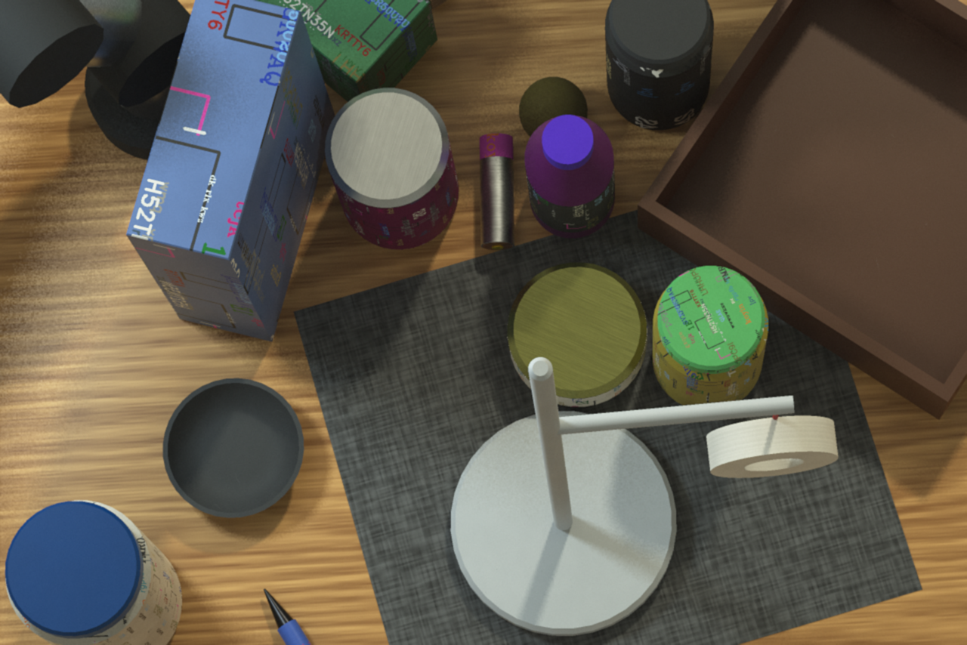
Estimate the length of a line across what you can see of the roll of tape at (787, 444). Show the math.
Real size ≈ 6.7 cm
Opposite edges: (709, 454), (836, 439)
Size in pixels = √((836 - 709)² + (454 - 439)²) = 128 px
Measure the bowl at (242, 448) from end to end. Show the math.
Real size ≈ 8.6 cm
Opposite edges: (162, 448), (303, 448)
Size in pixels = 303 - 162 = 141 px
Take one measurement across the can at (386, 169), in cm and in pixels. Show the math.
Real size ≈ 7.2 cm
Opposite edges: (335, 187), (450, 149)
Size in pixels = √((450 - 335)² + (187 - 149)²) = 121 px
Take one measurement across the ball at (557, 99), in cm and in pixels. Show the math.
Real size ≈ 4.1 cm
Opposite edges: (519, 112), (581, 92)
Size in pixels = √((581 - 519)² + (112 - 92)²) = 65 px
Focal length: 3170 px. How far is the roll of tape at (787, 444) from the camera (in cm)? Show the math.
Depth = focal length · real size / size in pixels = 3170 · 6.7 / 128 = 165.9 cm
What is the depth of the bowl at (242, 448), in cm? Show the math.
Depth = focal length · real size / size in pixels = 3170 · 8.6 / 141 = 193.3 cm
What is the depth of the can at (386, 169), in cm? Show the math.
Depth = focal length · real size / size in pixels = 3170 · 7.2 / 121 = 188.6 cm
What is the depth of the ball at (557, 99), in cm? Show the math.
Depth = focal length · real size / size in pixels = 3170 · 4.1 / 65 = 200.0 cm
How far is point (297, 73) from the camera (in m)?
1.829
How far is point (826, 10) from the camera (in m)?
1.995
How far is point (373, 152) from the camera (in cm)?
187.8
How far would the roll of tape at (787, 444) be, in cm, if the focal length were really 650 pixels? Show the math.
Depth = focal length · real size / size in pixels = 650 · 6.7 / 128 = 34.0 cm
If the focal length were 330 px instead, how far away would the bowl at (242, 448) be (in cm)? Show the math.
Depth = focal length · real size / size in pixels = 330 · 8.6 / 141 = 20.1 cm
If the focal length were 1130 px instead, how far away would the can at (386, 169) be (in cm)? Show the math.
Depth = focal length · real size / size in pixels = 1130 · 7.2 / 121 = 67.2 cm
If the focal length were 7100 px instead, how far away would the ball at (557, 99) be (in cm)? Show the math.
Depth = focal length · real size / size in pixels = 7100 · 4.1 / 65 = 447.8 cm
